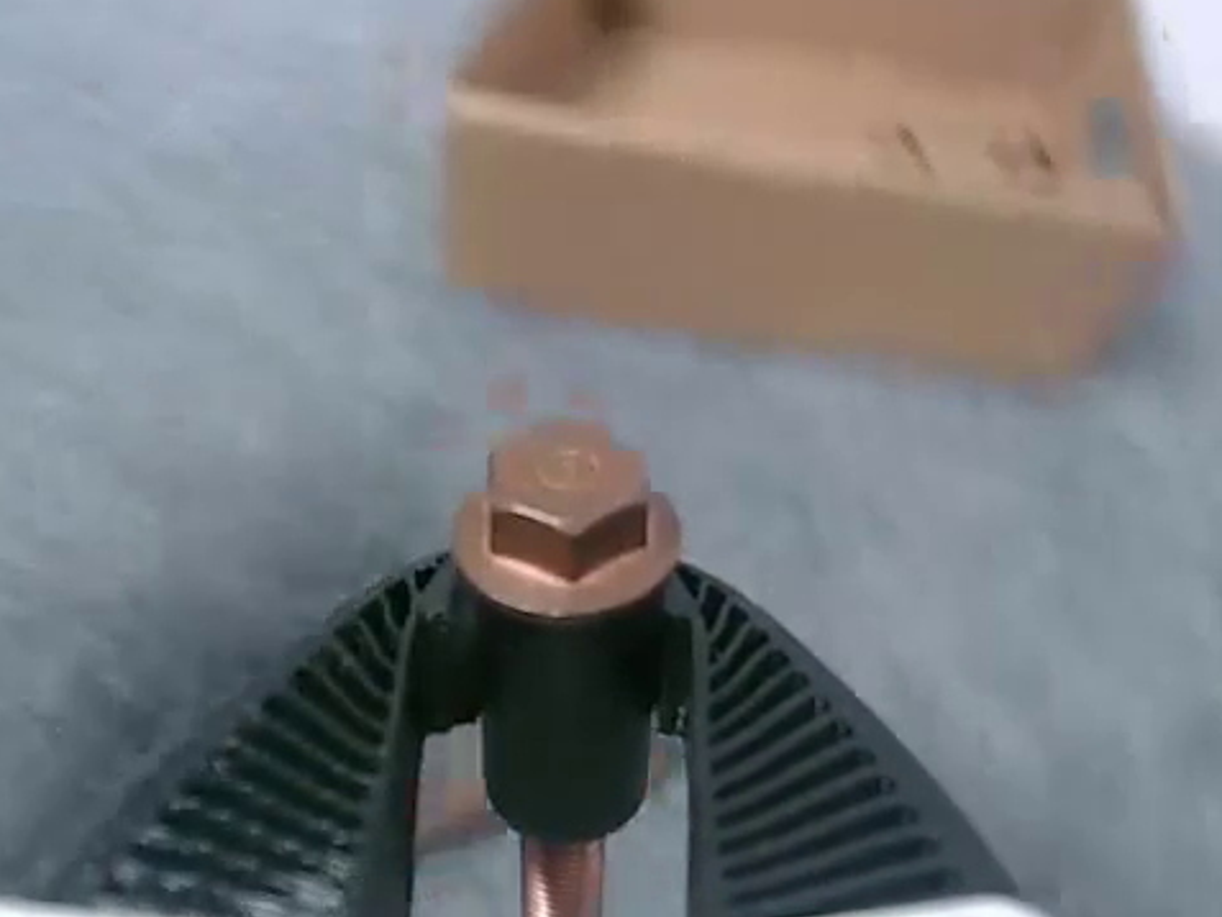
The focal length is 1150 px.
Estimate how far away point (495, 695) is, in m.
0.12
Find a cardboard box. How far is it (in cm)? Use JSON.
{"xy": [759, 119], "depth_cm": 42.7}
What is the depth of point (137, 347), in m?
0.32
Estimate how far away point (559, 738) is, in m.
0.12
